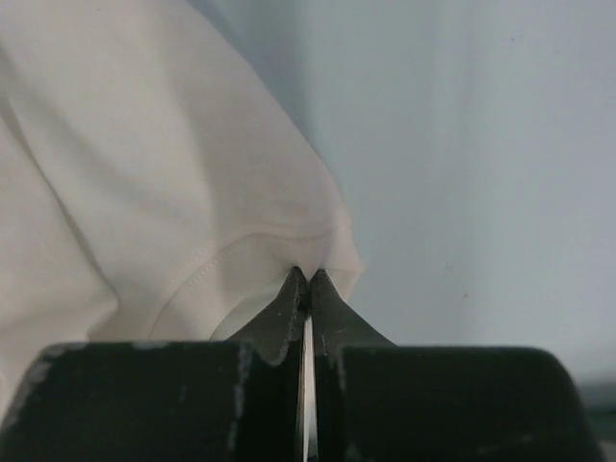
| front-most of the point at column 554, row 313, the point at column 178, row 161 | The point at column 178, row 161. |
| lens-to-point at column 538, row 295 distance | 16.8 cm. |
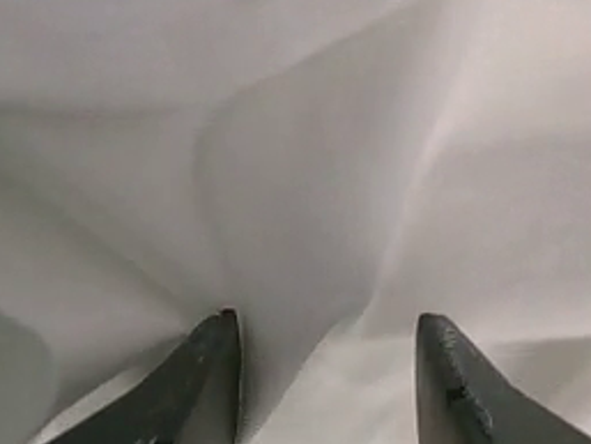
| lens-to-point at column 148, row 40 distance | 14.6 cm. |
